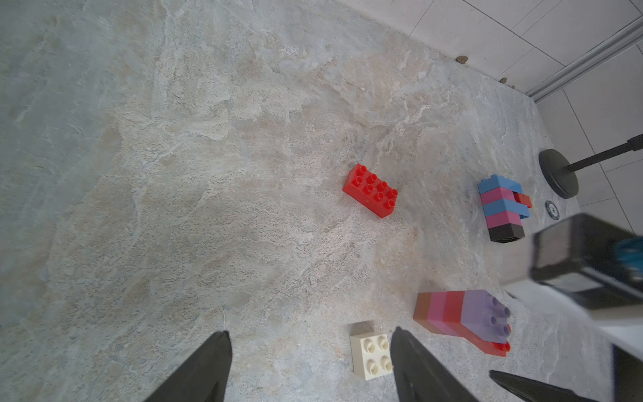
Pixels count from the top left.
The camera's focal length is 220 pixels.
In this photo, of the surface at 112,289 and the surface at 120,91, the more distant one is the surface at 120,91.
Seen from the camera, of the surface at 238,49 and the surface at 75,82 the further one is the surface at 238,49.
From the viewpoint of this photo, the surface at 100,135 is 18.6 cm away.
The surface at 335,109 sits 29.9 cm from the camera.
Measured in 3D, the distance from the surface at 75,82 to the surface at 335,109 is 25.6 cm.
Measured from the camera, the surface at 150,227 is 18.0 cm away.
